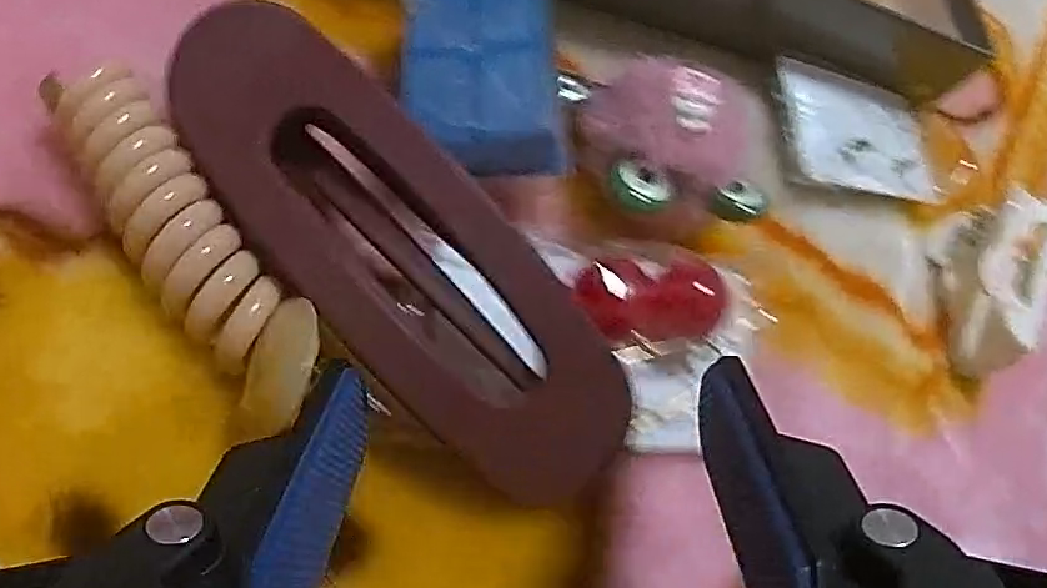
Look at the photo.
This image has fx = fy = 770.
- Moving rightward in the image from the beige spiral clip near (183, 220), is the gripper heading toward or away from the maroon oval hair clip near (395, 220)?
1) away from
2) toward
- 2
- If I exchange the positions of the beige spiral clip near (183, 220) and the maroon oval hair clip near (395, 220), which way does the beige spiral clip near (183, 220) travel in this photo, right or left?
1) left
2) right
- 2
